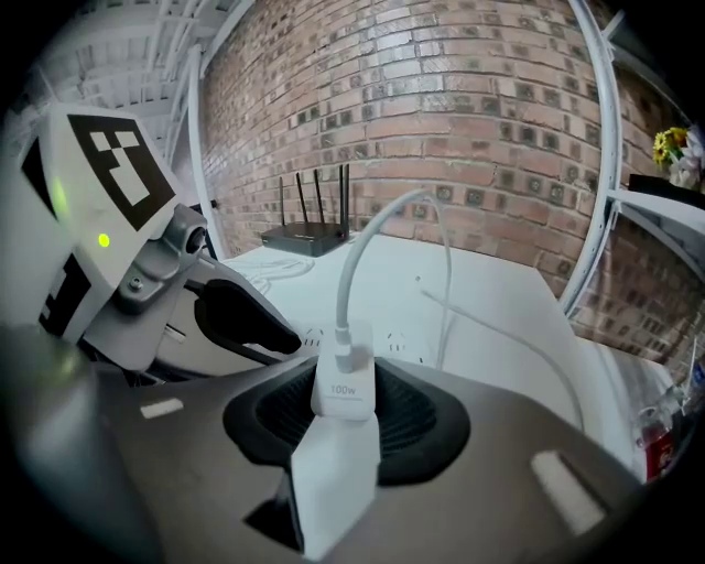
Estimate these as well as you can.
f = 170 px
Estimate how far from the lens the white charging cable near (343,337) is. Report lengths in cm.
About 6.8 centimeters
